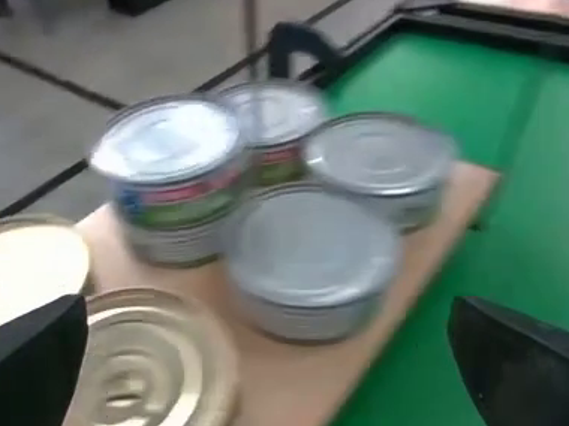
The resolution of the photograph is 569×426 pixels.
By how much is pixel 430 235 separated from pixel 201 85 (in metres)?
2.180

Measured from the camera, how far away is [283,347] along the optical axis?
0.770 feet

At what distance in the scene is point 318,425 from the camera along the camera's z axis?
20.6 cm

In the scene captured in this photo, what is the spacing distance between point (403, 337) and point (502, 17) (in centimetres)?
46.6

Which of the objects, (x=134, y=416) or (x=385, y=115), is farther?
(x=385, y=115)

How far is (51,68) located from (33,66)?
12.6 centimetres

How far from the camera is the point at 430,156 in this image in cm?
29.9

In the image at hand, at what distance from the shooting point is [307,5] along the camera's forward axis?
118.95 inches

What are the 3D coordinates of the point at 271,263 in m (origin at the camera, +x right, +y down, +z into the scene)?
(-0.007, 0.025, 0.238)

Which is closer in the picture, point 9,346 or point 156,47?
point 9,346

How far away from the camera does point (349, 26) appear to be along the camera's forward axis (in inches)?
110.53

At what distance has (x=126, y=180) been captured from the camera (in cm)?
23.6

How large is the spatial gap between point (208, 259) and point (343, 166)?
0.096 m

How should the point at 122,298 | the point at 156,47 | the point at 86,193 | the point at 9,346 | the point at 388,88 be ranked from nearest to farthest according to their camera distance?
the point at 9,346
the point at 122,298
the point at 388,88
the point at 86,193
the point at 156,47

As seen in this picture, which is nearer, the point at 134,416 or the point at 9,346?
the point at 9,346

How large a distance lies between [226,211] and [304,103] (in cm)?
11.4

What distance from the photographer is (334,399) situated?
21.4 cm

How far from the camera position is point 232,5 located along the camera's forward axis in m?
3.086

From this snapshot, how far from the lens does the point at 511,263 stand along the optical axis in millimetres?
329

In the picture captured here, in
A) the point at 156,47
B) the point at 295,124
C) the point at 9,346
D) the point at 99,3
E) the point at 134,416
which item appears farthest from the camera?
the point at 99,3

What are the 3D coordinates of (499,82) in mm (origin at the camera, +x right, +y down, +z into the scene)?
(208, -127, 505)

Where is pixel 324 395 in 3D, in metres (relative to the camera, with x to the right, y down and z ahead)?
(0.017, 0.082, 0.216)

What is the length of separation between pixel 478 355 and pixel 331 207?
0.171m
